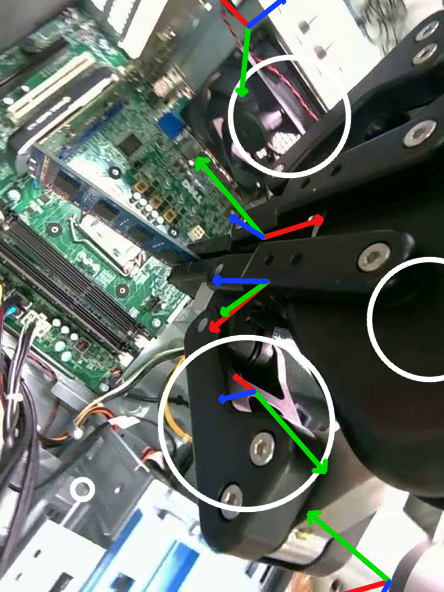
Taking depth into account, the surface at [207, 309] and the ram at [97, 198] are 7 cm apart.
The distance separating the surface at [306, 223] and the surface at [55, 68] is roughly 30 cm.
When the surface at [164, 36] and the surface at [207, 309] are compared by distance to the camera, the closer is the surface at [207, 309].
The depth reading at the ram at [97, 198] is 15 cm.
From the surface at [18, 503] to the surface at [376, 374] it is 23 cm.
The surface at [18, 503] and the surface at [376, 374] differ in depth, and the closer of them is the surface at [376, 374].
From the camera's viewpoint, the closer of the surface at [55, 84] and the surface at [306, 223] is the surface at [306, 223].
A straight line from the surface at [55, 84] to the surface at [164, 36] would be 10 cm long.
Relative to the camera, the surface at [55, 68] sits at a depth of 30 cm.
